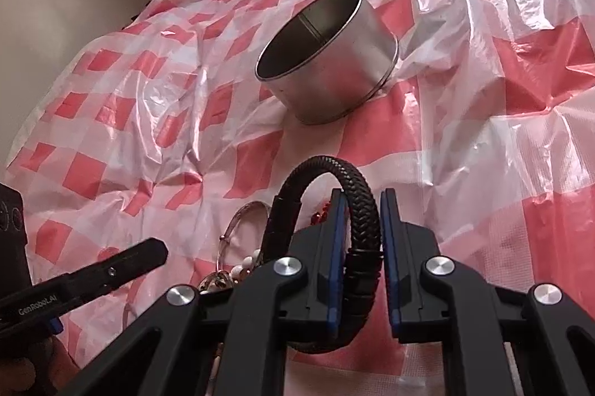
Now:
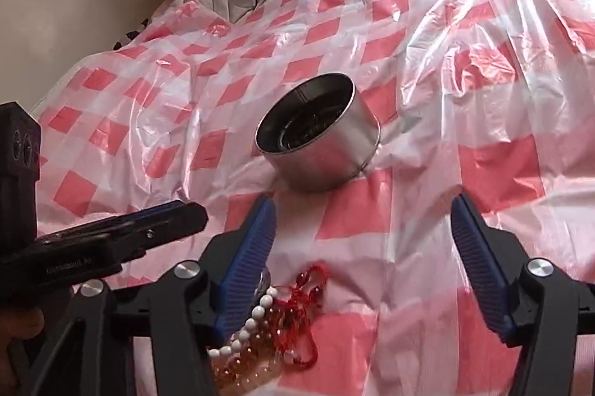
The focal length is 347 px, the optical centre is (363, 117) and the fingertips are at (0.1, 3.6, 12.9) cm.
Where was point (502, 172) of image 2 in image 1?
[550, 62]
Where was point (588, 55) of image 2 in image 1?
out of view
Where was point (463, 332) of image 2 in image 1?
[538, 259]
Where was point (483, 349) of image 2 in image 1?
[571, 273]
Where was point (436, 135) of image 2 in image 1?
[464, 30]
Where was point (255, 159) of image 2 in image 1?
[264, 101]
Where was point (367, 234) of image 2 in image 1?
[395, 155]
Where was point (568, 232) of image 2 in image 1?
out of view
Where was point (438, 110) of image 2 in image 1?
[463, 6]
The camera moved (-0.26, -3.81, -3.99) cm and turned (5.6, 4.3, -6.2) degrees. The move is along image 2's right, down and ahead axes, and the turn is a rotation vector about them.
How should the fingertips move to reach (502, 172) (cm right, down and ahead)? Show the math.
Same point in image 1: (550, 62)
Lens distortion: too large to triangulate
Depth ≈ 20.6 cm
Right of the camera ≈ 8.8 cm
Down from the camera ≈ 3.5 cm
Offset = (right, down, depth) - fingertips = (8.8, 3.5, 20.6) - (0.1, 3.6, 12.9) = (8.7, -0.1, 7.7) cm
Would closing now pinch that exact spot? no
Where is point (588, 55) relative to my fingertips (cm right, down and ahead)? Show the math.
Same point in image 1: out of view, so can't triangulate
Depth ≈ 22.1 cm
Right of the camera ≈ 17.1 cm
Down from the camera ≈ -4.7 cm
Offset = (right, down, depth) - fingertips = (17.1, -4.7, 22.1) - (0.1, 3.6, 12.9) = (17.0, -8.3, 9.2) cm
Would closing now pinch that exact spot? no
